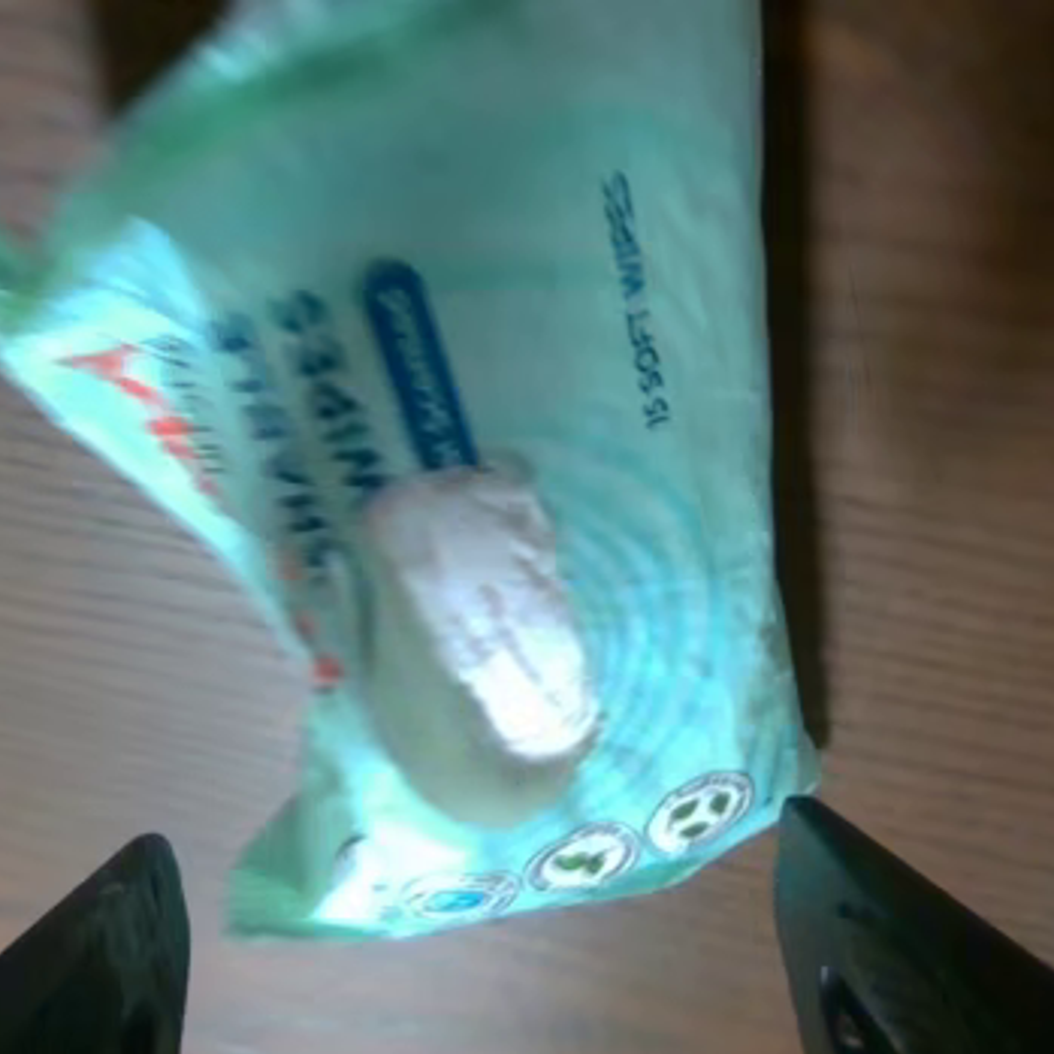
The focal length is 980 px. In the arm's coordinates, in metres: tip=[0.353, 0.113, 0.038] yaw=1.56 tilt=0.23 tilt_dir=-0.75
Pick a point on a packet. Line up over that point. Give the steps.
Packet: pixel (375, 306)
Where the gripper would land: (462, 823)
Gap right in the picture ~ -0.008 m
Gap up in the picture ~ 0.054 m
Picture right, in the arm's axes = (cos(yaw), sin(yaw)) = (cos(1.56), sin(1.56)) = (0.011, 1.000)
Picture up, in the arm's axes = (-sin(yaw), cos(yaw)) = (-1.000, 0.011)
Move = gap right * picture right + gap up * picture up = -0.008 * (0.011, 1.000) + 0.054 * (-1.000, 0.011) = (-0.054, -0.007) m
Goal = tip + move = (0.353, 0.113) + (-0.054, -0.007) = (0.299, 0.106) m
Distance to move = sqrt((-0.054)**2 + (-0.007)**2) = 0.054 m
Already lined up (within 0.02 m)? 0.054 >= 0.02, so no
